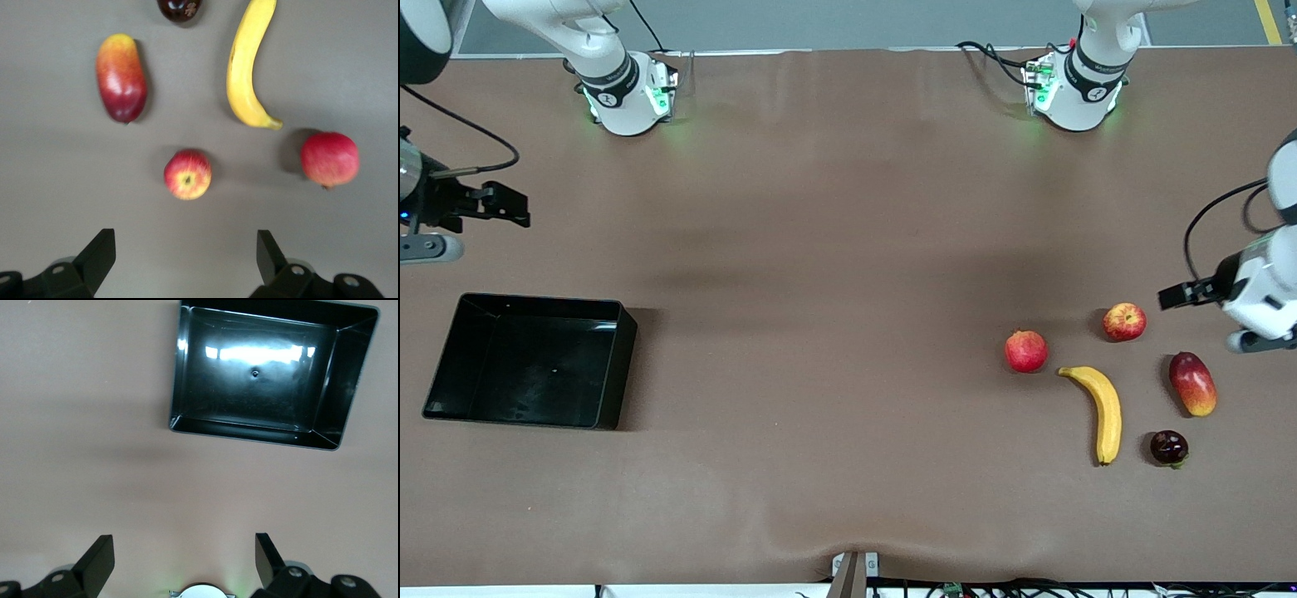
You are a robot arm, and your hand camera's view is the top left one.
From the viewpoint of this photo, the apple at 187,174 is 34.5 centimetres away.
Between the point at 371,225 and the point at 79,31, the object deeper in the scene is the point at 371,225.
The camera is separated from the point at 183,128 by 39.0 centimetres.
